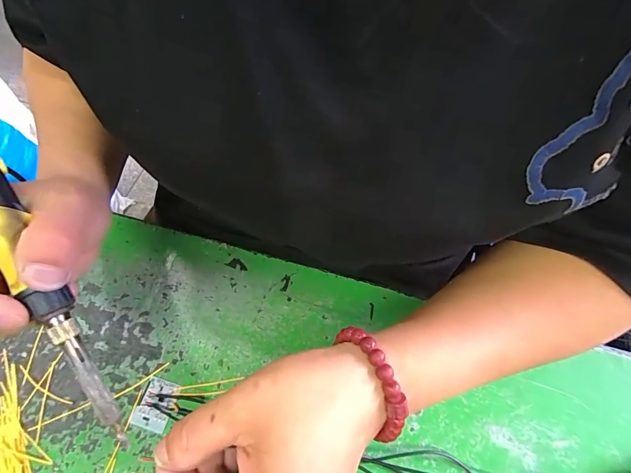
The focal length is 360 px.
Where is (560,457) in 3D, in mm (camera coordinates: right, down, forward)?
(164, 150, 262)

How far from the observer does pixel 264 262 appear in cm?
31.8

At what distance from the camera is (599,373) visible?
0.985 feet

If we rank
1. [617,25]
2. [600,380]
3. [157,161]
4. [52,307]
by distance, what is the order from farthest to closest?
[600,380], [157,161], [52,307], [617,25]

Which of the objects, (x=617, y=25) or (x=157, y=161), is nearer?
(x=617, y=25)

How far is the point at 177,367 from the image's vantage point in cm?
26.4

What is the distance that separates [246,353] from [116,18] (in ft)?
0.739

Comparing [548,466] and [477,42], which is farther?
[548,466]

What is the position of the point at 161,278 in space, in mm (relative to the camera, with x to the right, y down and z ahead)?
(-132, 36, 299)

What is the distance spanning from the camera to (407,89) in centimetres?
14.8

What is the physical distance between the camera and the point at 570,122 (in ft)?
0.477

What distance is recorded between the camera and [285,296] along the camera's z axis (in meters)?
0.302

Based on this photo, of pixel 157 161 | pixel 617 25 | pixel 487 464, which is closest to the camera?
pixel 617 25

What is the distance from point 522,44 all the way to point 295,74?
0.275 ft

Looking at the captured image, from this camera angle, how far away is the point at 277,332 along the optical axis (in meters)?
0.286

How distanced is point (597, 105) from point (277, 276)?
23.3 cm

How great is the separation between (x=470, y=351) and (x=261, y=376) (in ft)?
0.362

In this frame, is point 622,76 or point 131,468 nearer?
point 622,76

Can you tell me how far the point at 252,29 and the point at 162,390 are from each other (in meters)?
0.238

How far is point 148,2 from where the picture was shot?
156mm

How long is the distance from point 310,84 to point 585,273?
185mm

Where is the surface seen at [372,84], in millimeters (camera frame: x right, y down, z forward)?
(23, -63, 152)

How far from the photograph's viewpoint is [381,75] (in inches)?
5.91
